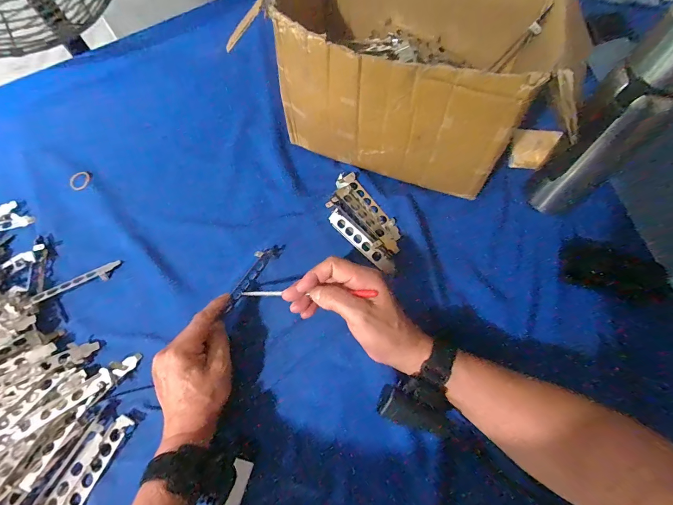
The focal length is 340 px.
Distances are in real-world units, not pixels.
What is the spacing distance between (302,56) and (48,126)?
0.478 meters

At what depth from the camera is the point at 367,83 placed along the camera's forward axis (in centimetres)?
35.6

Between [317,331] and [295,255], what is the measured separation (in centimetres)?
10.6

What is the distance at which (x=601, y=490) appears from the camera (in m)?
0.286

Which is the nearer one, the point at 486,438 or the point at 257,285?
the point at 486,438

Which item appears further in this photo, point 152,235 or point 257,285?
point 152,235

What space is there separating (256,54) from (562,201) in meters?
0.540

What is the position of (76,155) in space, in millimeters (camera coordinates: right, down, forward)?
(-412, -153, 536)

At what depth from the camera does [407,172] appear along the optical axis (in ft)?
1.543

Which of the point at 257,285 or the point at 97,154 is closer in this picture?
the point at 257,285

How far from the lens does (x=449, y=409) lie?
34.8 centimetres

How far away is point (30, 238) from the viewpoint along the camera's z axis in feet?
1.573

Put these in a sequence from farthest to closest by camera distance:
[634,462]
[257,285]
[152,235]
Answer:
1. [152,235]
2. [257,285]
3. [634,462]

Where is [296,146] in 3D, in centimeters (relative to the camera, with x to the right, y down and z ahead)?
(-6.3, -16.5, 52.7)

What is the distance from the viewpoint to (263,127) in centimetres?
54.0

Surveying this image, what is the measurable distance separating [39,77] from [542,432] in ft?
2.905

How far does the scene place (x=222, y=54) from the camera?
2.005 feet

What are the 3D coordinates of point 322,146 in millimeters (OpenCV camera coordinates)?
(-21, -152, 487)

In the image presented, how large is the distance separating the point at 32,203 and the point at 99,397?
0.326 m

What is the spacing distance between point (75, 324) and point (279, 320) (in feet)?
0.844

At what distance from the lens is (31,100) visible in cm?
57.0

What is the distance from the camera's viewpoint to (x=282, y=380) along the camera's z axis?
388 mm

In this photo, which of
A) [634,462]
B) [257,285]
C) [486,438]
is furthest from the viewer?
[257,285]
